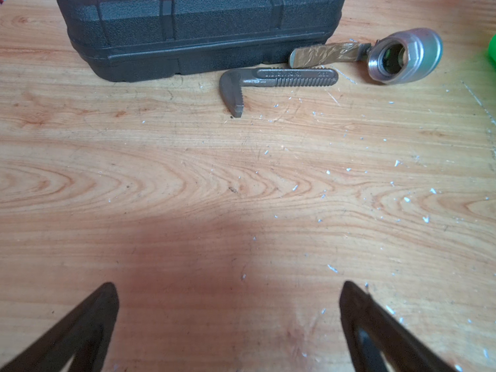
Prompt: From which side should air be blown at the metal socket at (403, 56) to move it away from the photo's middle, left or right?
1) left
2) right
Response: 1

Prompt: Turning the photo upside down by spinning it 180 degrees, on which side would the metal socket at (403, 56) appear, left or right?
1) left
2) right
Response: 1

